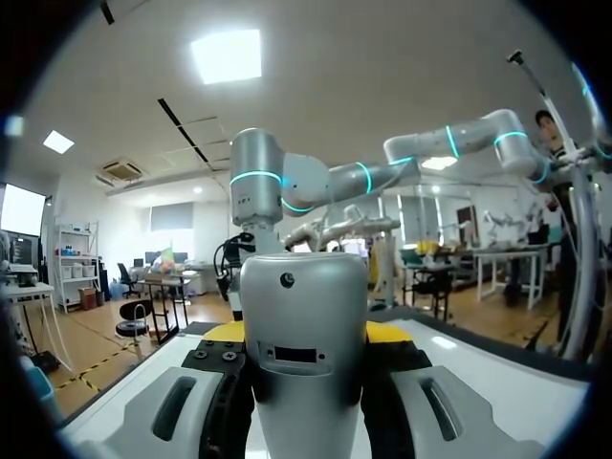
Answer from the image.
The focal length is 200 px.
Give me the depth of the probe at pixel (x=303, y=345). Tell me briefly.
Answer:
The camera is 0.06 m from the probe at pixel (x=303, y=345).
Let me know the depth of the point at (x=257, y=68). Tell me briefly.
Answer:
Somewhere near 1.33 m.
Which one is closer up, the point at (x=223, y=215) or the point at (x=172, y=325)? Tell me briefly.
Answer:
The point at (x=172, y=325), by the look of it.
